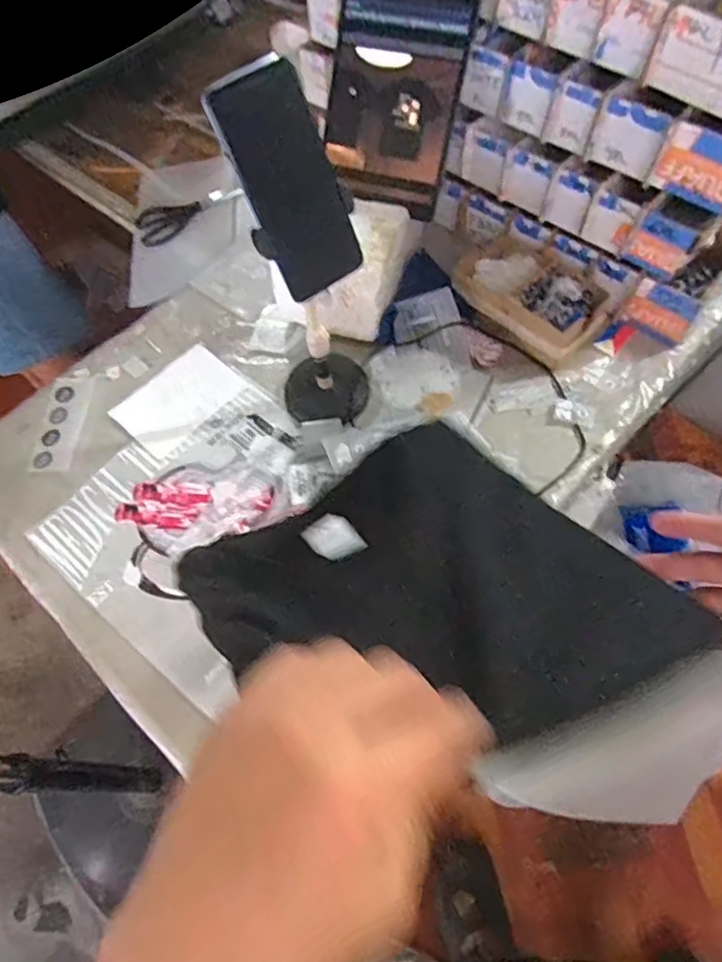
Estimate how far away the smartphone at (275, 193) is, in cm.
48.1
